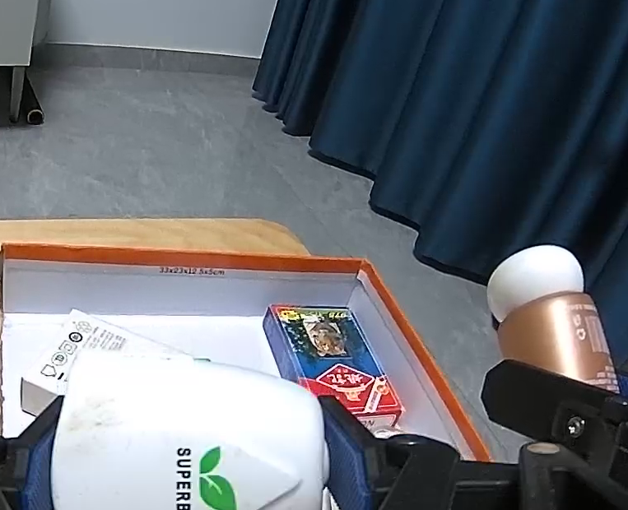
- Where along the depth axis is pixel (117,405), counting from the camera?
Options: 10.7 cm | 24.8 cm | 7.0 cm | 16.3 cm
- 10.7 cm
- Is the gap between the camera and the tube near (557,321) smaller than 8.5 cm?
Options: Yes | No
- No
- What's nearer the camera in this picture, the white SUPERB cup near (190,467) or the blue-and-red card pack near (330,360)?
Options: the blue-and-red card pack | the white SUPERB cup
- the white SUPERB cup
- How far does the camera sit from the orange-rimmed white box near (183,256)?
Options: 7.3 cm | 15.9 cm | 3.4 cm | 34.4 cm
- 34.4 cm
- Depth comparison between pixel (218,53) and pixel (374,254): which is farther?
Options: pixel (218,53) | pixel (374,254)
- pixel (218,53)
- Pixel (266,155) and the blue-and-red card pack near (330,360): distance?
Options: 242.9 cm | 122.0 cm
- 122.0 cm
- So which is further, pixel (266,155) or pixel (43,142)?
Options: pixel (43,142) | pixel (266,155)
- pixel (266,155)
